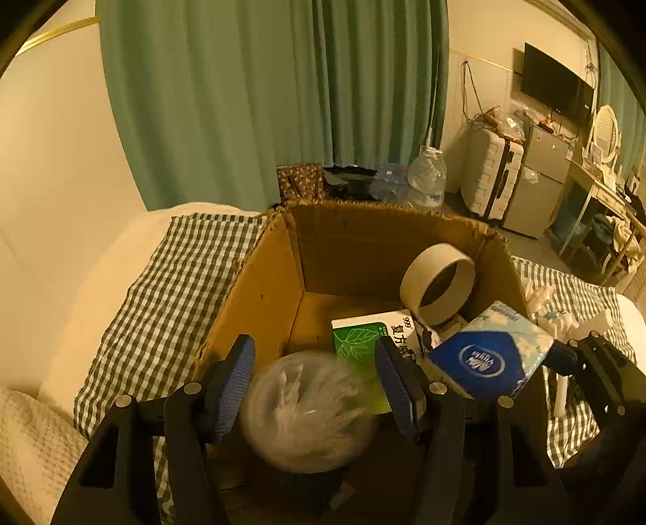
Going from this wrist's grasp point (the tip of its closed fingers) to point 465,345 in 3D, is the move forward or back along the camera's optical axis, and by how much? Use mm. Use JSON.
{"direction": "back", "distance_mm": 24}

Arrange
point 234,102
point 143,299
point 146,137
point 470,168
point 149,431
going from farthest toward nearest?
point 470,168, point 234,102, point 146,137, point 143,299, point 149,431

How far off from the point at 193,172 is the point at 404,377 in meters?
0.823

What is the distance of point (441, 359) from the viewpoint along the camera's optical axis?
4.18 inches

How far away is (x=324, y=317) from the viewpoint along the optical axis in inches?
12.11

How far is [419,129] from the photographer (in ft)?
4.864

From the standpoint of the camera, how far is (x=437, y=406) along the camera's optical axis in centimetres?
6.6

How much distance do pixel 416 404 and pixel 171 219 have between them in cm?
52.0

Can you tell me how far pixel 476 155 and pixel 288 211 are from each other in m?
1.633

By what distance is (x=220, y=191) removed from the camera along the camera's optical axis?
2.722 feet

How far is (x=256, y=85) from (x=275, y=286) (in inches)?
42.22

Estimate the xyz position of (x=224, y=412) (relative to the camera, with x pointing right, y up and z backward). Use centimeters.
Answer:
(-3.0, -4.6, -7.1)

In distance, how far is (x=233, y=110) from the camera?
2.411 feet

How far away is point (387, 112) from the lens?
1.476m

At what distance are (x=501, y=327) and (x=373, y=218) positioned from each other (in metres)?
0.150

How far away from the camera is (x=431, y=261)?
202 millimetres

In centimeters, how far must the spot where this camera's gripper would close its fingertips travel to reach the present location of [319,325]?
17.2

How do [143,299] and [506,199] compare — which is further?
[506,199]

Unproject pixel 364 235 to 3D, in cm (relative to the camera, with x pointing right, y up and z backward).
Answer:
(5.1, 4.1, -24.0)

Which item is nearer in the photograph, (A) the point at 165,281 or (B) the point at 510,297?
(B) the point at 510,297

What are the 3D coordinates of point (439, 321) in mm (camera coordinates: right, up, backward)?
(131, -46, -233)

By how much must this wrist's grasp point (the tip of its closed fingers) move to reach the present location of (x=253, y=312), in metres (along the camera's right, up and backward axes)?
(-0.047, 0.006, -0.066)

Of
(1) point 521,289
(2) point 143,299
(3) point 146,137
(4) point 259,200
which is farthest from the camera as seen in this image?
(4) point 259,200

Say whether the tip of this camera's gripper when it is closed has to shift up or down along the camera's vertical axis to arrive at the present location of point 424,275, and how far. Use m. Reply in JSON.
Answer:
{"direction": "up", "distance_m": 0.036}

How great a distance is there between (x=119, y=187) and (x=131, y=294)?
25.3 centimetres

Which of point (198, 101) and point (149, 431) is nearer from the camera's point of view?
point (149, 431)

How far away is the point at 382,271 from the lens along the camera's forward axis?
0.888 feet
